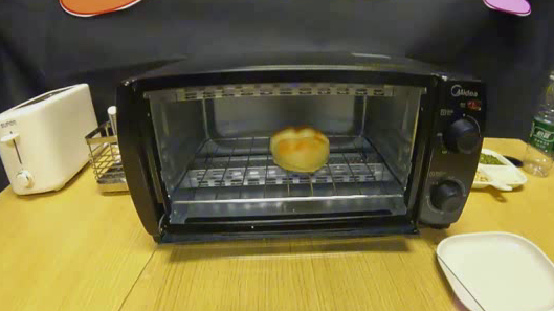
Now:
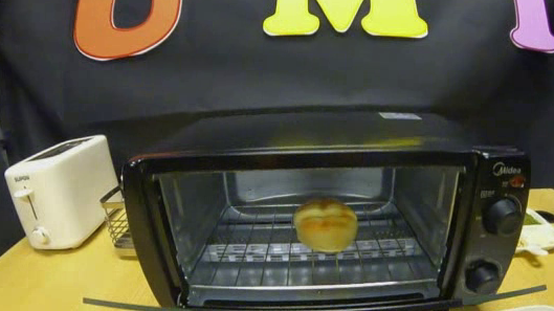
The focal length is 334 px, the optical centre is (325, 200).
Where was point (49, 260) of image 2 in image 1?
[32, 204]
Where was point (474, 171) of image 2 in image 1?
[434, 91]
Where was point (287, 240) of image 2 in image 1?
[263, 164]
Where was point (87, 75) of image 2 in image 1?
[70, 31]
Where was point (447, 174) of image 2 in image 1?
[411, 98]
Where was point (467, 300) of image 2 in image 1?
[433, 219]
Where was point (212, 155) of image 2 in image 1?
[196, 73]
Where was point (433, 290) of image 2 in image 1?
[400, 207]
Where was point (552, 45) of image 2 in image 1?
[524, 8]
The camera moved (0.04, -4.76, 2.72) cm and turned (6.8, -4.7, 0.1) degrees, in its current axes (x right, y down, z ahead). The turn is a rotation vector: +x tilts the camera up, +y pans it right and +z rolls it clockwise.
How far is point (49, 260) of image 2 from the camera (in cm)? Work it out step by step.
Same point in image 1: (32, 204)
Lens distortion: too large to triangulate
Estimated depth ≈ 36.9 cm
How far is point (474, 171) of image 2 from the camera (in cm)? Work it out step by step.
Same point in image 1: (434, 91)
Lens distortion: too large to triangulate
Estimated depth ≈ 23.2 cm
